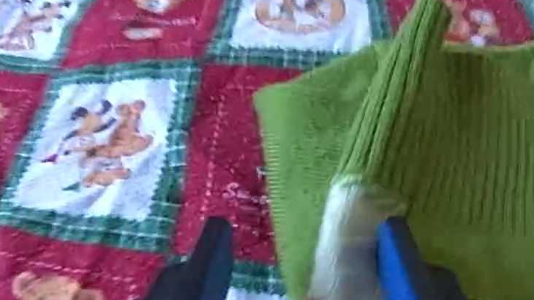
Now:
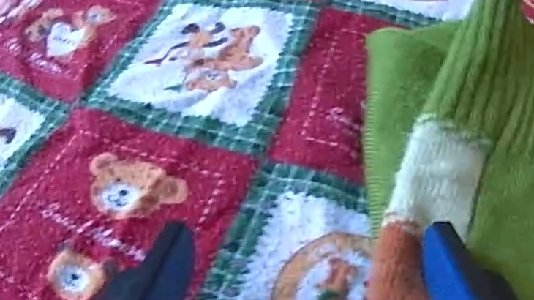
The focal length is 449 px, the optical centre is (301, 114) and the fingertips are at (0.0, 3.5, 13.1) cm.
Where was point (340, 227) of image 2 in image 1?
out of view
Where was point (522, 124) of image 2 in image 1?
[439, 175]
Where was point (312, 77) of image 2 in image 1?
[203, 151]
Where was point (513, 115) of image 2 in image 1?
[429, 167]
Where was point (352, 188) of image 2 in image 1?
[260, 269]
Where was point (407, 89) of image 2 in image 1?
[303, 148]
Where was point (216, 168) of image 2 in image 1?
[126, 272]
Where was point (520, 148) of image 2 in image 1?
[438, 205]
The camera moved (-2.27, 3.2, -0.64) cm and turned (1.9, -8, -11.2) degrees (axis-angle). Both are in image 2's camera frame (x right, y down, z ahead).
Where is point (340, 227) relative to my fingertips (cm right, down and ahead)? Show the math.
Match in image 1: out of view, so can't triangulate
Estimated depth ≈ 14.4 cm
Right of the camera = (x - centre x) · depth / focal length = (340 - 301) · 14.4 / 449 = 1.3 cm
Down from the camera = (y - centre y) · depth / focal length = (227 - 114) · 14.4 / 449 = 3.6 cm
From the fingertips = (right, down, depth) - fingertips = (1.3, 3.6, 14.4) - (0.0, 3.5, 13.1) = (1.3, 0.1, 1.3) cm
Between the fingers? maybe
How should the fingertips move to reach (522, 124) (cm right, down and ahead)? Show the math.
Match in image 1: (439, 175)
Lens distortion: large, but it mostly cancels out here
Corrected for the turn = (439, 175) rotated by (-1.9, 8, 11.2) degrees = (495, 227)
Shift in y = 227 - 124 = 103 px
Pixels from centre = 227 - 114 = 113 px
Depth = (focal length · move down - pixels from centre · move ahead) / shift = (449 · 3.2 - 113 · (-0.64)) / 103 = (1436.8 - (-72.32)) / 103 = 1509.12 / 103 = 14.7 cm
Right of the camera ≈ 7.9 cm
Down from the camera ≈ 0.3 cm
From the fingertips = (right, down, depth) - fingertips = (7.9, 0.3, 14.7) - (0.0, 3.5, 13.1) = (7.9, -3.2, 1.6) cm
Between the fingers? no
